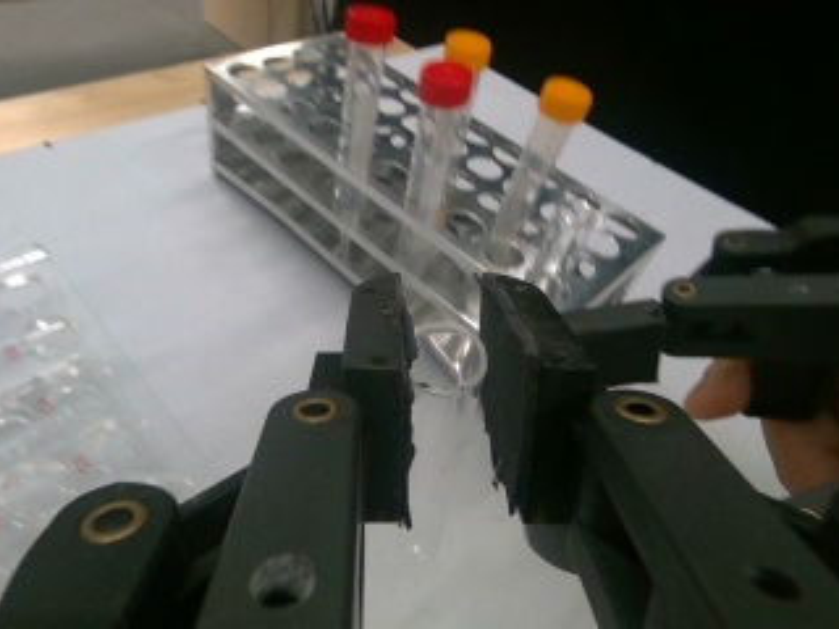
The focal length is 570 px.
Which vertical edge of the picture, right or left, is nearest to the orange cap at 565,95? -> right
Would the NumPy slice img[:, img.shape[1] // 2:] include the orange cap at 565,95? -> yes
